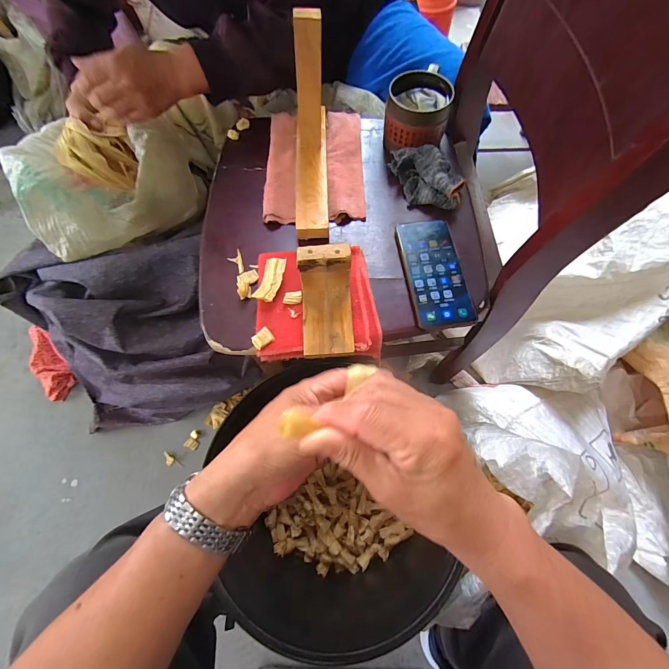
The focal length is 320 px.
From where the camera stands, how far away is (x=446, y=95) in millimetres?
472

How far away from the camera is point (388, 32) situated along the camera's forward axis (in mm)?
620

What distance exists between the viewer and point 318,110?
45.4 cm

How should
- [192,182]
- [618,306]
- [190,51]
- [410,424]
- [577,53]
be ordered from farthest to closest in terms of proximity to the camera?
[618,306]
[192,182]
[190,51]
[577,53]
[410,424]

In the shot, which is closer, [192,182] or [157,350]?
[157,350]

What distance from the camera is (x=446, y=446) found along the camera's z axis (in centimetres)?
17.8

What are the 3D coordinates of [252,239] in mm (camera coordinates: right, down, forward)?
(-118, -137, 469)

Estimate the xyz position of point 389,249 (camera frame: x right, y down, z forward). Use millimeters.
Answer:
(79, -120, 455)

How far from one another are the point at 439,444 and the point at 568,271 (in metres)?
0.65

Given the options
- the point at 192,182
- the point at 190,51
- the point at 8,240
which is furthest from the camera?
the point at 8,240

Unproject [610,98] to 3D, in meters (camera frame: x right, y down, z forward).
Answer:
(0.238, -0.204, 0.274)

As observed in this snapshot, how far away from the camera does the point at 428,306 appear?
16.10 inches

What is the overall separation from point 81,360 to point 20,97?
129.1 cm

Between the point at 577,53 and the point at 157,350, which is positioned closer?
the point at 577,53

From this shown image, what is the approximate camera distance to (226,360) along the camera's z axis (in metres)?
0.61

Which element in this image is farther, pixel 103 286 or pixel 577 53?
pixel 103 286

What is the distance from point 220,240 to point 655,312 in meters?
0.80

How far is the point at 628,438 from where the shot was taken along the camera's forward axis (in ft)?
2.27

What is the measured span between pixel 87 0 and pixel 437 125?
68.1 centimetres

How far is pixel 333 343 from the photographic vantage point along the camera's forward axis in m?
0.38

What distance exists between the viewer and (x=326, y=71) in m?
0.76

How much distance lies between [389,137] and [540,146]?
229mm

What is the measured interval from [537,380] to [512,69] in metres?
0.51
